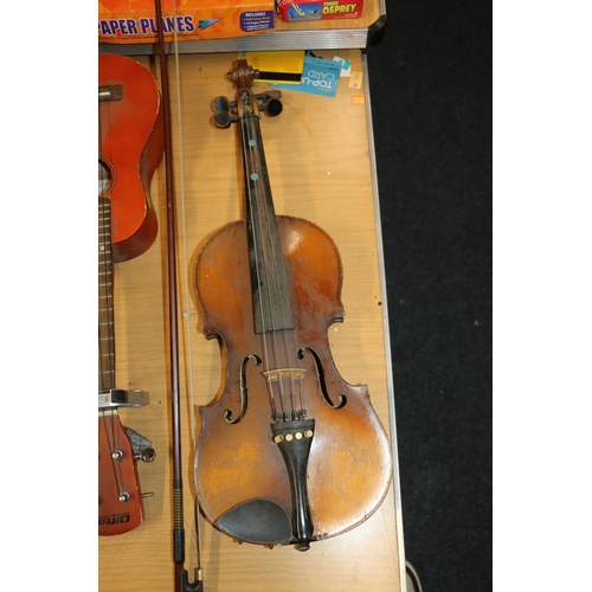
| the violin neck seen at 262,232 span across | 1.5 in |
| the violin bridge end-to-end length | 1.9 in |
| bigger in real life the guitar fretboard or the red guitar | the red guitar |
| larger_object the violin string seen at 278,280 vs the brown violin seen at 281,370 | the brown violin |
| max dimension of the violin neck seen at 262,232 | 11.1 in |
